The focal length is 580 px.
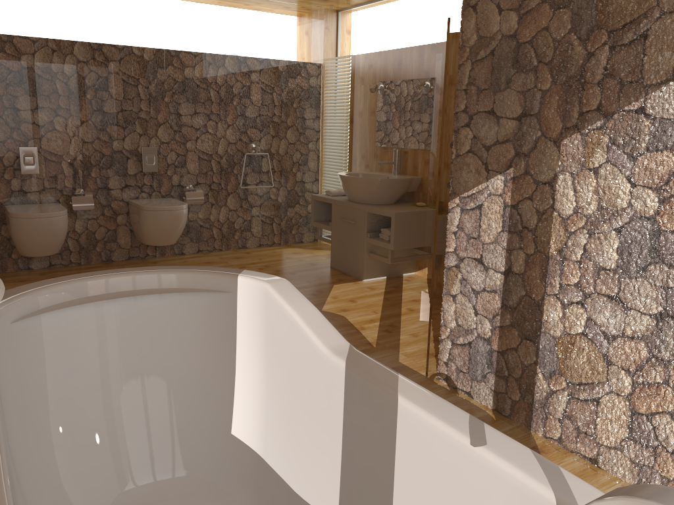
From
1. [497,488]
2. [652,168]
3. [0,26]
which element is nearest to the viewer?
[497,488]

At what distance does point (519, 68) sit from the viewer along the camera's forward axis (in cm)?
213

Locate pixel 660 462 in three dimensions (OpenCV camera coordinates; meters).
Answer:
(1.01, 0.66, 1.82)

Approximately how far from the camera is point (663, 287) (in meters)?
1.76

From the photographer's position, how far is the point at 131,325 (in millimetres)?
1783

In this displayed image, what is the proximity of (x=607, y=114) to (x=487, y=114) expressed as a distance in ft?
1.66

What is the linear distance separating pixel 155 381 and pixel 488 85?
1616 millimetres

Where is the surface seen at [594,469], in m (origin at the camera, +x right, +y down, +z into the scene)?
(0.89, 0.75, 2.02)

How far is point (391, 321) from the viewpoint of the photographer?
3.52m

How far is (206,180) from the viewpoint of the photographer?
5.09m

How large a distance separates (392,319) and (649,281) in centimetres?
190

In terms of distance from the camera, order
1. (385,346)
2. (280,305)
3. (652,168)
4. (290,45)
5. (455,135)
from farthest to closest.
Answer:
(290,45) → (385,346) → (455,135) → (652,168) → (280,305)

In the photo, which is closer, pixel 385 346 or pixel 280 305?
pixel 280 305

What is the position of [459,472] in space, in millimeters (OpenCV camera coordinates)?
(225, 406, 1075)

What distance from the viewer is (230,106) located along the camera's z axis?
507 cm

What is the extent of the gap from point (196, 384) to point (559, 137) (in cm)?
147

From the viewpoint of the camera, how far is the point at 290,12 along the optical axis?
17.1 feet

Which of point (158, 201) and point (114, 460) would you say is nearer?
point (114, 460)

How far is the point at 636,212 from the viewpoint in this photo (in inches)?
71.2

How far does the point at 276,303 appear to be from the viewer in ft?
5.43

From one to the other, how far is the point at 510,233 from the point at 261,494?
1296 millimetres

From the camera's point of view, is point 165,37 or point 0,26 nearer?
point 0,26

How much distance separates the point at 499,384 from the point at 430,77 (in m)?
2.67
